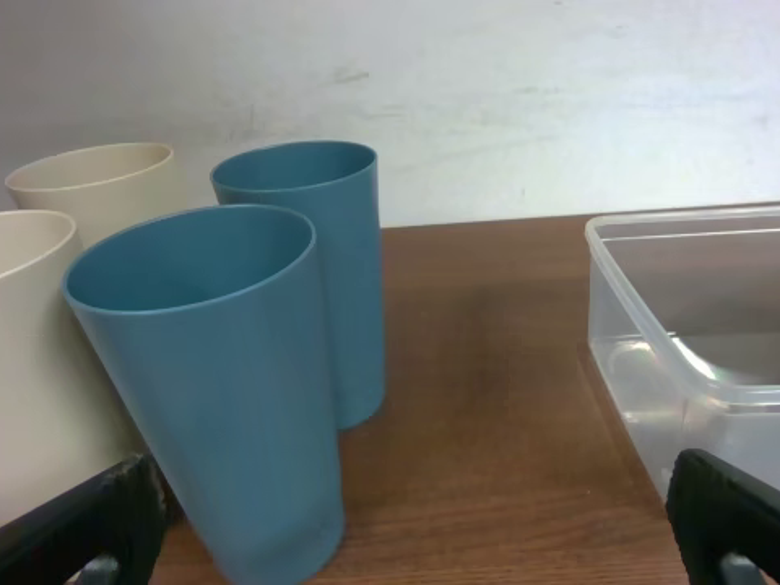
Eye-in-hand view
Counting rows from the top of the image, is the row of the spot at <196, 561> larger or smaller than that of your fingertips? larger
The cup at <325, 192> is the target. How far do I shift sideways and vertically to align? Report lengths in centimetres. left: 4.9 cm, then up: 0.0 cm
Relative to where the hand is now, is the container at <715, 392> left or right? right
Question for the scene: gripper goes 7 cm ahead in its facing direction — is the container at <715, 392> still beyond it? yes
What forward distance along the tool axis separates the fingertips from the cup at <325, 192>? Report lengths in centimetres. 19.2 cm
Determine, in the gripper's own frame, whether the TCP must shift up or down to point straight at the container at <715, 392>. down
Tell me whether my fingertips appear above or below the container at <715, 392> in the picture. below
